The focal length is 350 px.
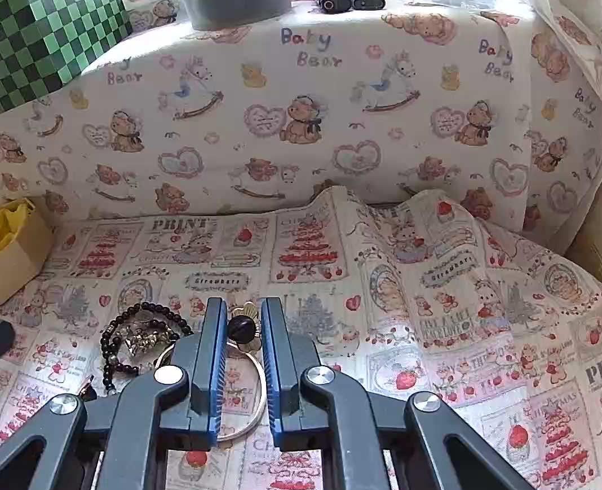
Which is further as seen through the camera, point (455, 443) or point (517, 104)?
point (517, 104)

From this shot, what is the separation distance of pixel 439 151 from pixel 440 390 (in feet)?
0.550

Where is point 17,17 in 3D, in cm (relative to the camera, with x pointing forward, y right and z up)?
(12.5, -17.2, 14.3)

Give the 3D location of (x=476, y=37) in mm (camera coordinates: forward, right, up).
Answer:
(176, 121, 129)

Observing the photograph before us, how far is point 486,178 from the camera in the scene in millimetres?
251

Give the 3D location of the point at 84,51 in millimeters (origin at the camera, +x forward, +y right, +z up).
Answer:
(190, -156, 144)

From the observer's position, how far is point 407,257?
0.781 ft

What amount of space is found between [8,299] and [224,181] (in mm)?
225

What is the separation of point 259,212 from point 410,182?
0.415ft

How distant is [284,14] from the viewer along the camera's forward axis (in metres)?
0.196

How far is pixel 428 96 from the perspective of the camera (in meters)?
0.210

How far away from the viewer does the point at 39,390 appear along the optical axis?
17.0 cm

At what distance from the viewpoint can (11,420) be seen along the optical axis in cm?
15.0

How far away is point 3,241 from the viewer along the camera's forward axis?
0.859 feet

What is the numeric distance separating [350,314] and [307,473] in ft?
0.306

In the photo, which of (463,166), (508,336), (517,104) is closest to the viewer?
(508,336)

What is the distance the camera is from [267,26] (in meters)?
0.182

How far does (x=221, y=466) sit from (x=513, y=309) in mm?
206

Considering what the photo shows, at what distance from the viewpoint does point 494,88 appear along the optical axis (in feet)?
0.657

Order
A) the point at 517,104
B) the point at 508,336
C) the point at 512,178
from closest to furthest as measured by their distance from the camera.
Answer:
the point at 508,336 < the point at 517,104 < the point at 512,178

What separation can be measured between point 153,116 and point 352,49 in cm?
14.5

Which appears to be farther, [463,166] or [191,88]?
[463,166]
